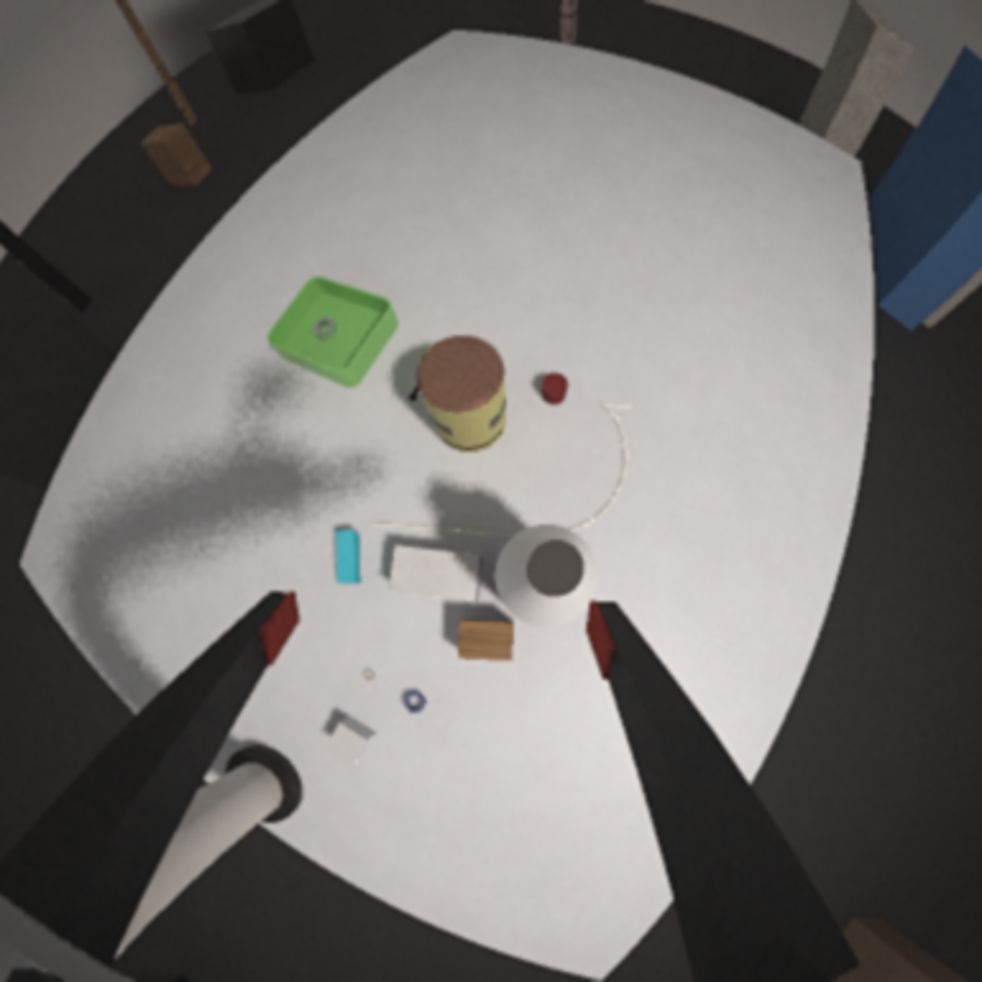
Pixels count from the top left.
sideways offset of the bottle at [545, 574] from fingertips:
5 cm right.
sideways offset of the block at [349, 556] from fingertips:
11 cm left.
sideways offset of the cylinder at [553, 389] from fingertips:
8 cm right.
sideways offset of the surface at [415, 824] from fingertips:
5 cm left.
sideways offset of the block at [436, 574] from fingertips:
3 cm left.
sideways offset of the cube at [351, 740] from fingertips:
11 cm left.
